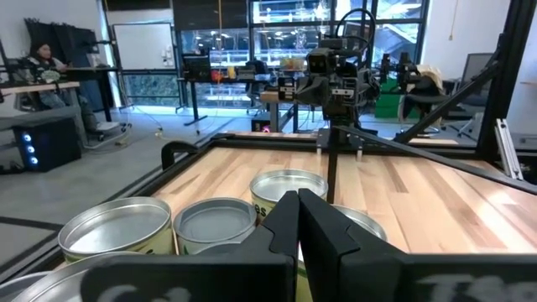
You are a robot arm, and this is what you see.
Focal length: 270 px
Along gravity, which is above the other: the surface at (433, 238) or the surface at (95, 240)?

surface at (95, 240)

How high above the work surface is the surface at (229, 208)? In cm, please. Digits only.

13.3

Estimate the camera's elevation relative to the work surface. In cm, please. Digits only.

26.1

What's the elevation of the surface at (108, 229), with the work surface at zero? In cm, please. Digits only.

15.2

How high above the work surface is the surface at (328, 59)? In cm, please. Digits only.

24.3

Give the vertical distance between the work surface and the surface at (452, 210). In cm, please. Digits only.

0.0

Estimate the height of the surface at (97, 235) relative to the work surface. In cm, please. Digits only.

15.3

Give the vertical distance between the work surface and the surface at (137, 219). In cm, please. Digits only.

15.1

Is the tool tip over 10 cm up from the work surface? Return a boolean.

true

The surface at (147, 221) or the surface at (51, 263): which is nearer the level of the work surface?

surface at (51, 263)

